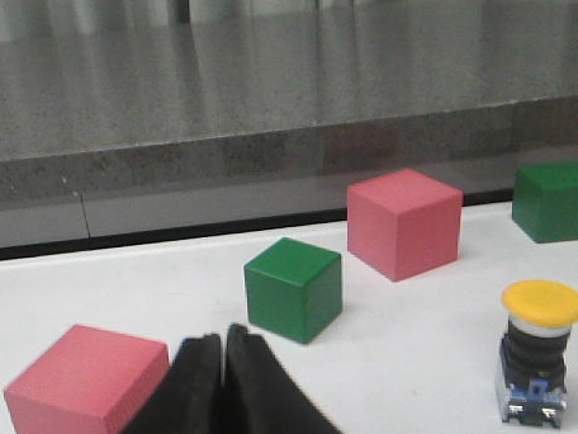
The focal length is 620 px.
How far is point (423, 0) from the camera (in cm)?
103.9
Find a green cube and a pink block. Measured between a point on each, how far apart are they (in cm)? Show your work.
Green cube: pixel (294, 278), depth ≈ 39.7 cm
Pink block: pixel (75, 399), depth ≈ 30.2 cm
Offset across the image ≈ 12.8 cm
Depth offset = 39.7 - 30.2 = 9.5 cm
Distance = √(offset across the image² + depth offset²) = √(12.8² + 9.5²) = 15.9 cm
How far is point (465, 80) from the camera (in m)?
0.586
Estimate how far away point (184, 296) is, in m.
0.483
